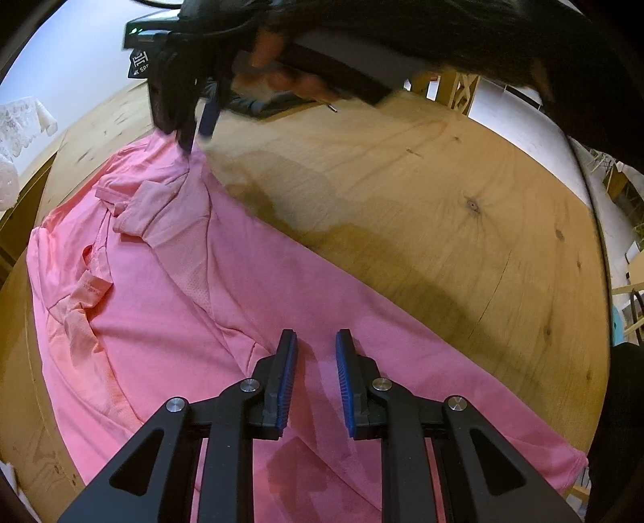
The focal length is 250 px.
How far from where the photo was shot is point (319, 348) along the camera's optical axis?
13.1 centimetres

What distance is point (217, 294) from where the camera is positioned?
0.479 ft

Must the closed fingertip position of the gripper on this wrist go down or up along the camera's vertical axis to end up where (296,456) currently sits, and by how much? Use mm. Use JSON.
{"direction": "down", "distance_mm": 64}

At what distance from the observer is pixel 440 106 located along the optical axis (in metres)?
0.35

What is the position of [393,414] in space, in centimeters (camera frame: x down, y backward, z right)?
(4.2, -6.2, 2.2)

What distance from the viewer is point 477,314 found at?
0.497 ft

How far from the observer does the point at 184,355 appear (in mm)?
137

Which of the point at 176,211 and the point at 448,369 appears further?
the point at 176,211

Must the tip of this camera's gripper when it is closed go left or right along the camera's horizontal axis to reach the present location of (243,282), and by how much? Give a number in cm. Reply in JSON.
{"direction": "left", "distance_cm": 4.6}

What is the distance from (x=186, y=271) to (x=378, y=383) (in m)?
0.14

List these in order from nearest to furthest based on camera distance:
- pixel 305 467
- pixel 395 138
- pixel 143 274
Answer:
pixel 305 467
pixel 143 274
pixel 395 138

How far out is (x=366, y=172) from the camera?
0.753ft

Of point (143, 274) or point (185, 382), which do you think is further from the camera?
point (143, 274)

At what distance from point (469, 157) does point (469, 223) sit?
0.441 feet

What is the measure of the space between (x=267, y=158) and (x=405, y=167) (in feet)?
0.48

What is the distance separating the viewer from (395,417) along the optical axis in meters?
0.06

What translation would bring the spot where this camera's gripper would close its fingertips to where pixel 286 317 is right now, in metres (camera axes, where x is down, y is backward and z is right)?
(-0.009, -0.009, -0.017)

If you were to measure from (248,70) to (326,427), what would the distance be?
0.690 feet

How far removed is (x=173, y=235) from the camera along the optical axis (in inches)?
6.83

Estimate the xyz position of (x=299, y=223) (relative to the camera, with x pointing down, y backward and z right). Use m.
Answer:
(-0.039, -0.194, -0.014)

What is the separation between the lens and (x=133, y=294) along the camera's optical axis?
157 mm

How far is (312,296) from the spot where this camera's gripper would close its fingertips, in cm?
2.5

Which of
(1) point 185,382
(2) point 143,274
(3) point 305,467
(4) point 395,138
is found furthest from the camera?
(4) point 395,138

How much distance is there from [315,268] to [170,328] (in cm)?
10.6

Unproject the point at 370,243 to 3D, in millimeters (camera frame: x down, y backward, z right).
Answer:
(-22, -183, 40)

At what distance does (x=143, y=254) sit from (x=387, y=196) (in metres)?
0.22
